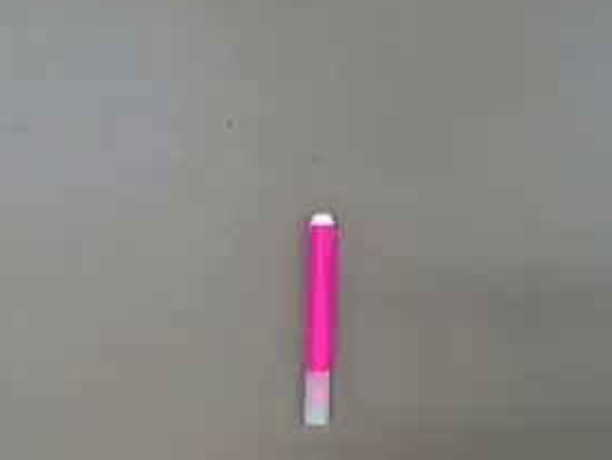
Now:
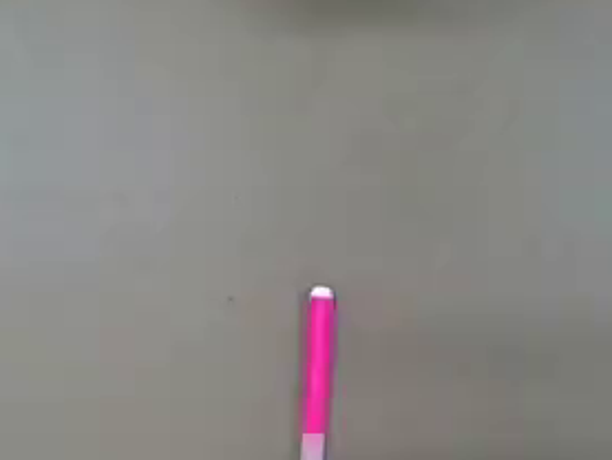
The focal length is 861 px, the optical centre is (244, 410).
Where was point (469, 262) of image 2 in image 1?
[481, 183]
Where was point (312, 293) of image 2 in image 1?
[313, 220]
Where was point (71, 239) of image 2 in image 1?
[55, 173]
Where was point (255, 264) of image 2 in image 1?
[250, 193]
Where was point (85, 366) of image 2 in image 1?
[74, 307]
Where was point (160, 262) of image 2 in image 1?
[149, 194]
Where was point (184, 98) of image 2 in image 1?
[168, 14]
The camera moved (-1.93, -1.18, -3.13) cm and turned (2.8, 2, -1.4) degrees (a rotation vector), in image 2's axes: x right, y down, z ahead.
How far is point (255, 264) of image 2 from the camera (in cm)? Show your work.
Same point in image 1: (250, 193)
Lens distortion: small
Without the rotation = (250, 193) rotated by (-2.8, -2, 1.4) degrees = (225, 237)
Parallax in x = 225 − 255 = -30 px
Pixels from centre = 225 − 244 = -19 px
Depth = (focal length × move right − pixels from centre × move ahead) / parallax = (861 × (-1.93) − (-19) × (-3.13)) / (-30) = (-1661.73 − 59.47) / (-30) = -1721.2 / (-30) = 57.4 cm
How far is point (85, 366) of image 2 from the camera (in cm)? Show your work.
Same point in image 1: (74, 307)
Lens distortion: small
Without the rotation = (74, 307) rotated by (-2.8, -2, 1.4) degrees = (46, 344)
Parallax in x = 46 − 85 = -39 px
Pixels from centre = 46 − 244 = -198 px
Depth = (focal length × move right − pixels from centre × move ahead) / parallax = (861 × (-1.93) − (-198) × (-3.13)) / (-39) = (-1661.73 − 619.74) / (-39) = -2281.47 / (-39) = 58.5 cm
